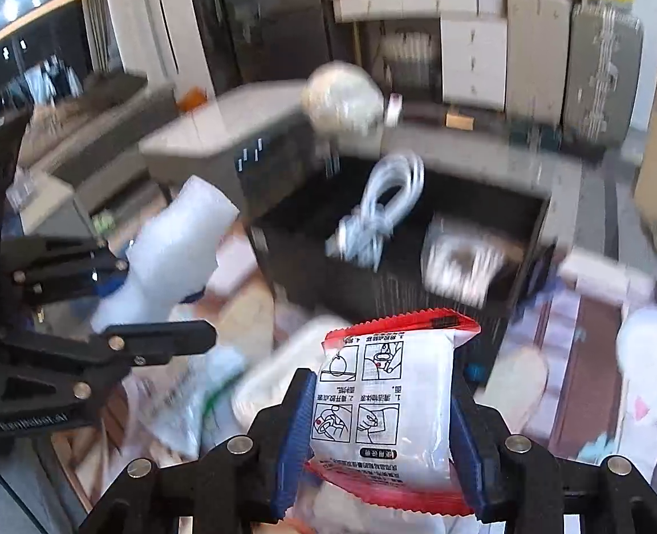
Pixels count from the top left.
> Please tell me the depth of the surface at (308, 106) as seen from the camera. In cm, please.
Around 50.7 cm
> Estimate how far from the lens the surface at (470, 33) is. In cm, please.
Around 133.8 cm
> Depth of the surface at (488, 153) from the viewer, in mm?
Around 1312 mm
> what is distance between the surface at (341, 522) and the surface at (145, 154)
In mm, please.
Around 1307 mm
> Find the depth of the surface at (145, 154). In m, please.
Around 1.117 m
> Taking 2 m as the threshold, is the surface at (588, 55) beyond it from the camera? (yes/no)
No
